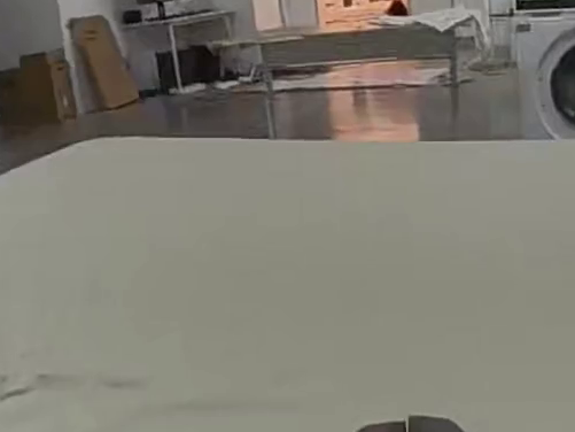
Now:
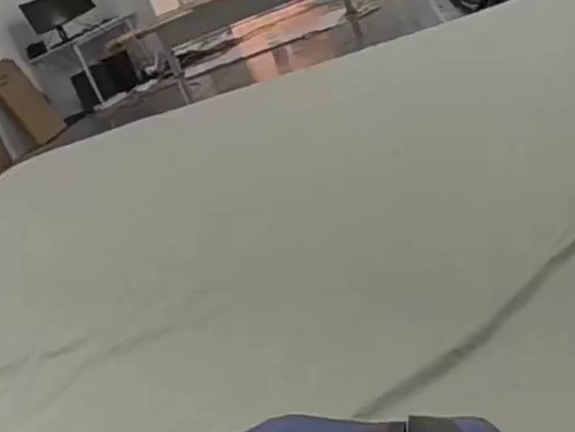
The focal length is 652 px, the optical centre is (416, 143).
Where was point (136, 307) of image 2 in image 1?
[210, 363]
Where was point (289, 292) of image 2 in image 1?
[383, 407]
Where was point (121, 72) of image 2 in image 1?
[206, 65]
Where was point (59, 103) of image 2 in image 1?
[138, 74]
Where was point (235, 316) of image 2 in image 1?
[322, 416]
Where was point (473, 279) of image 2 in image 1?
out of view
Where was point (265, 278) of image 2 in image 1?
[357, 382]
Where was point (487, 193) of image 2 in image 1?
out of view
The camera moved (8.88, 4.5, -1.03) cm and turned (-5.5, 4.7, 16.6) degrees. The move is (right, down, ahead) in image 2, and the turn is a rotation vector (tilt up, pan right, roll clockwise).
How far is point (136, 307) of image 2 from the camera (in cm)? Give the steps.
Same point in image 1: (210, 363)
Lens distortion: too large to triangulate
Depth by eye ≈ 56.4 cm
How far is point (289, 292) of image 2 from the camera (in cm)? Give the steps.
Same point in image 1: (383, 407)
Lens distortion: too large to triangulate
Depth by eye ≈ 50.7 cm
